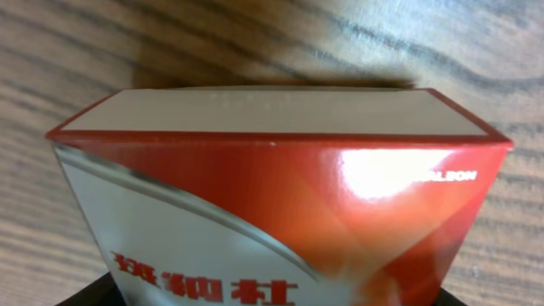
(1) In this picture, how far from the camera is the point at [213, 31]?
Solution: Somewhere near 0.065 m.
(2) Please give distance of the point at [352, 213] from the point at [308, 209].
Solution: I'd say 0.007 m.
(3) How far does the point at [352, 213] lie from the point of view of this shot?
Solution: I'd say 0.049 m.
(4) camera to the point at [489, 266] distance pls
Solution: Roughly 0.099 m from the viewpoint.
(5) Does the point at [271, 25] sit beyond the 0.15 m mark from the camera? Yes or no?
Solution: no
(6) Looking at this photo, is the point at [305, 159] or the point at [294, 37] farther from where the picture was taken?
Solution: The point at [294, 37] is farther.
(7) How far into the scene is the point at [308, 209], counting from the camera?
Solution: It's about 0.048 m away.
